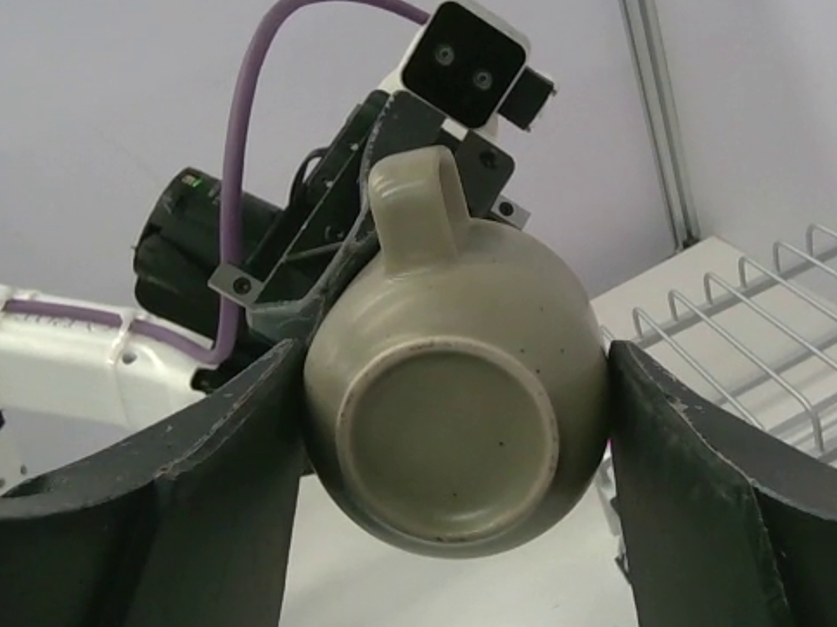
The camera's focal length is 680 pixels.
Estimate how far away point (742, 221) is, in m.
0.845
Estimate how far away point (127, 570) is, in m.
0.066
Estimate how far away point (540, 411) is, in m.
0.113
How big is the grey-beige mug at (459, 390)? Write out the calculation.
Actual size ~ 6.6 cm
Opposite edges: (405, 547), (515, 231)
Size in pixels = sqrt((515 - 405)**2 + (547 - 231)**2) = 335 px
